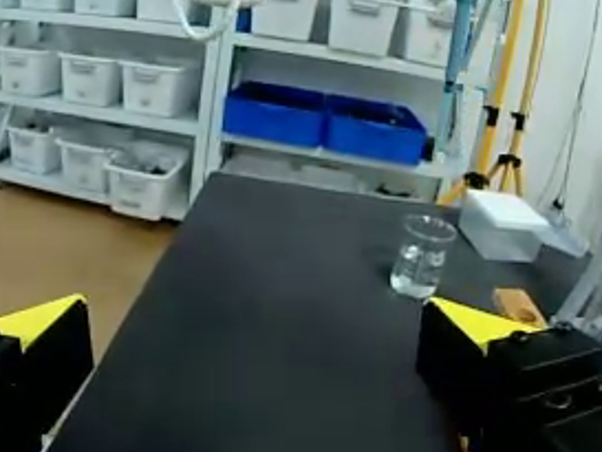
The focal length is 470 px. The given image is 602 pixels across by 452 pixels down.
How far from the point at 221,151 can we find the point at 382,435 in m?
1.82

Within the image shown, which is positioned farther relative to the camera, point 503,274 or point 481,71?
point 481,71

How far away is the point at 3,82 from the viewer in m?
1.87

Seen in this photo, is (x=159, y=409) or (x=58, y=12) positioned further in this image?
(x=58, y=12)

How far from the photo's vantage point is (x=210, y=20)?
1.76 m

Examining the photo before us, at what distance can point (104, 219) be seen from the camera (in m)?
2.10

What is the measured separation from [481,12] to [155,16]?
1.55 meters

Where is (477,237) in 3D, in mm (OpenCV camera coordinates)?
(273, 25, 690)

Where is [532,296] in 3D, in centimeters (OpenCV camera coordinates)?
(31.1, 10.6, 57.2)

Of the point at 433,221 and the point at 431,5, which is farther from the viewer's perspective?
the point at 431,5

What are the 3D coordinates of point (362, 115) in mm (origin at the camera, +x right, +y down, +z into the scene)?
(306, -531, 2218)

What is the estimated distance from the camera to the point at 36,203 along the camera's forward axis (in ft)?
6.82

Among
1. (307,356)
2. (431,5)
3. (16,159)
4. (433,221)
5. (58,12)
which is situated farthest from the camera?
(16,159)

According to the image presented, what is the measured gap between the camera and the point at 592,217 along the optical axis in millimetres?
2643

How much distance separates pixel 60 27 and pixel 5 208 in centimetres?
108.2

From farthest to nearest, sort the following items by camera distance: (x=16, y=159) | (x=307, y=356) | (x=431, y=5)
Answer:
(x=16, y=159) → (x=431, y=5) → (x=307, y=356)

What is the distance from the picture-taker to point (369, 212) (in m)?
0.76

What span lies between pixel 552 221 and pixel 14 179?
2.35 m

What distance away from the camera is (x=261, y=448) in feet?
1.03

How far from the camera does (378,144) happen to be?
73.54 inches

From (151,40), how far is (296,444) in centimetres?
234.6

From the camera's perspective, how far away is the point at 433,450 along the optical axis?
33.0 cm

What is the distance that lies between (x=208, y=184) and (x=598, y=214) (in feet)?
9.14
